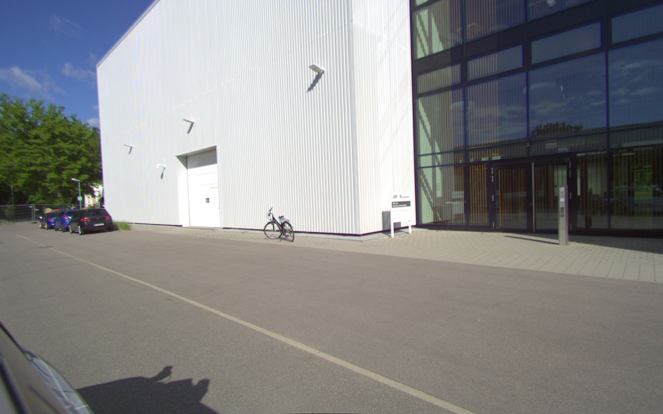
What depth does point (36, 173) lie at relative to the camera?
44987mm

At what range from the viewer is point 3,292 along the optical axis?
21.3 feet

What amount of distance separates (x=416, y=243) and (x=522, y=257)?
319cm

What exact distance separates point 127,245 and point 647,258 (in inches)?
643

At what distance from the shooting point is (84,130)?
46.9 m

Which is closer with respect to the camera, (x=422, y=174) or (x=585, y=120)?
(x=585, y=120)

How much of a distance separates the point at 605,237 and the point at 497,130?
4.55 m

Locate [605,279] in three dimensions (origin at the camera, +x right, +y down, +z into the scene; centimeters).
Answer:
(447, 115, 552)

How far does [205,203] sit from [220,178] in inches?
124

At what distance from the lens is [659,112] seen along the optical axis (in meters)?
9.40

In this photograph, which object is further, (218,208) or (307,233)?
(218,208)

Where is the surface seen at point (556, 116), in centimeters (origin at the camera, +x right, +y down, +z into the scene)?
(734, -278, 1101)

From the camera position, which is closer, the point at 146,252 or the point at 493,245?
the point at 493,245

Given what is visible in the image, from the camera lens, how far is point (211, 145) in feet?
60.3

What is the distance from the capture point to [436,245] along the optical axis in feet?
31.9

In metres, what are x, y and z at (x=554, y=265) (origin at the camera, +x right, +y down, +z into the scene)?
(4.41, 1.11, 6.64)

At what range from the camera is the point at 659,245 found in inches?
319

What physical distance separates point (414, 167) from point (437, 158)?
2324mm

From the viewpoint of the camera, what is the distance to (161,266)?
28.9 ft

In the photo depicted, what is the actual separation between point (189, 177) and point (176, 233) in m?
4.86

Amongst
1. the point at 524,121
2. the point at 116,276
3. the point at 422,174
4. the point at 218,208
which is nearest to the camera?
the point at 116,276

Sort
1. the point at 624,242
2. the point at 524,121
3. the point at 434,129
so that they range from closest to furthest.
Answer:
the point at 624,242 < the point at 524,121 < the point at 434,129

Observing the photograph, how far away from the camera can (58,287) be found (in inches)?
271
